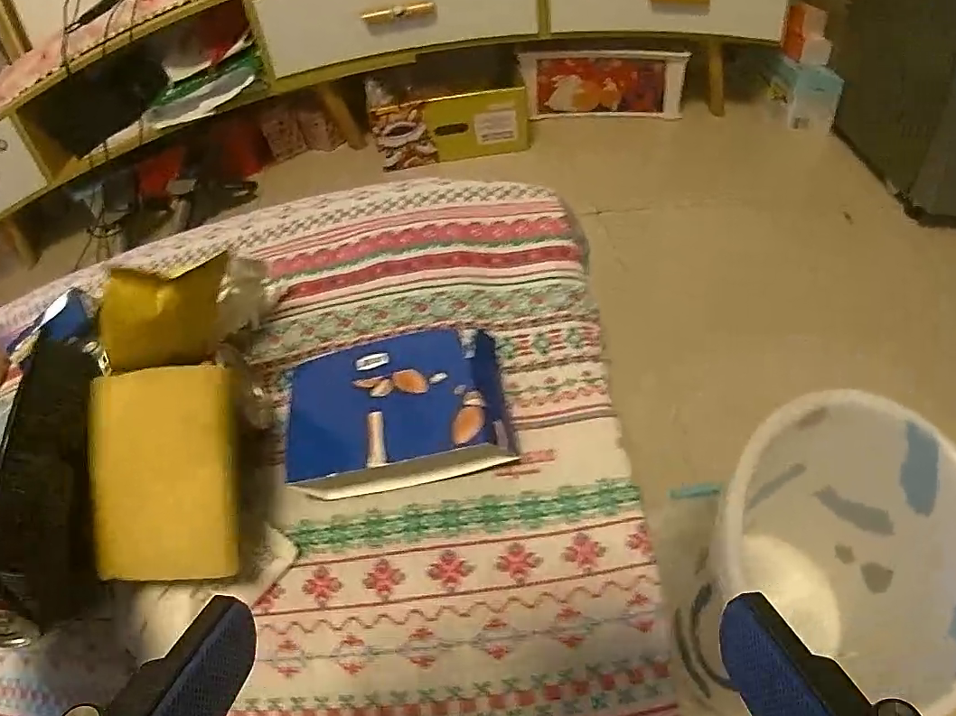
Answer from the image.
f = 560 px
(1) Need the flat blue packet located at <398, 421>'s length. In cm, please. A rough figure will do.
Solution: about 10 centimeters
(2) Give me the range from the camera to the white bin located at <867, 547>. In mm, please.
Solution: about 329 millimeters
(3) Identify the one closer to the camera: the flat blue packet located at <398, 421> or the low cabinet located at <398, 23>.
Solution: the flat blue packet
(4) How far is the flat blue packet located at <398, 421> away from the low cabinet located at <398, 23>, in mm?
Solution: about 855 millimeters
